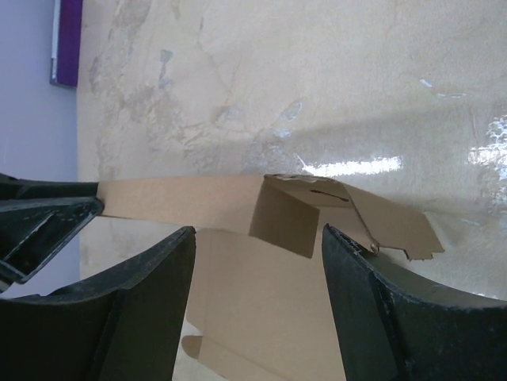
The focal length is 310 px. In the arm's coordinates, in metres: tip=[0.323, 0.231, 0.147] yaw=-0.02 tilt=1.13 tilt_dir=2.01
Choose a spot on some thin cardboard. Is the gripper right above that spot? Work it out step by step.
Thin cardboard: at (259, 307)
Spot straight below the gripper: (269, 232)
Gap right in the picture ≈ -0.120 m
Gap up in the picture ≈ -0.085 m
Picture right, in the arm's axes = (cos(yaw), sin(yaw)) = (cos(-0.02), sin(-0.02)) = (1.000, -0.020)
Picture up, in the arm's axes = (-sin(yaw), cos(yaw)) = (0.020, 1.000)
Move = gap right × picture right + gap up × picture up = -0.120 × (1.000, -0.020) + (-0.085) × (0.020, 1.000) = (-0.122, -0.083) m
Target = tip + move = (0.323, 0.231) + (-0.122, -0.083) = (0.201, 0.148) m
Length of the move = √((-0.122)² + (-0.083)²) = 0.148 m
Lined up (within 0.02 m)? 0.148 ≥ 0.02, so no
